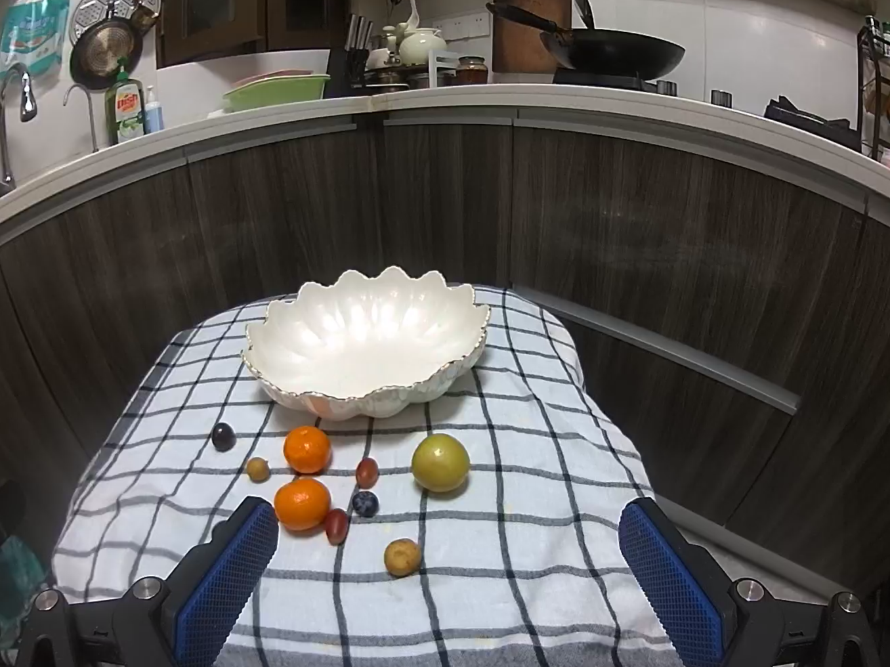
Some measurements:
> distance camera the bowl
53.4cm.
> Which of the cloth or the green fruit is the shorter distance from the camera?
The cloth.
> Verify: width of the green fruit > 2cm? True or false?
True.
